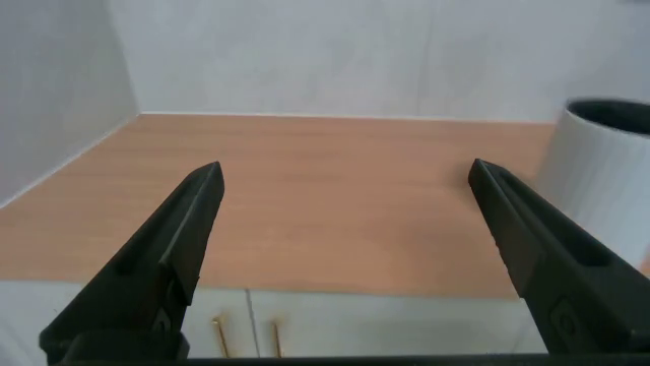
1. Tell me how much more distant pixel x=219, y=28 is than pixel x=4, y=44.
26.2 cm.
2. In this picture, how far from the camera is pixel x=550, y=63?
85.9 cm.
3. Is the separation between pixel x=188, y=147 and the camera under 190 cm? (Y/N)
Y.
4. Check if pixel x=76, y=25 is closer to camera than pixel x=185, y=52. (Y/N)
Y.
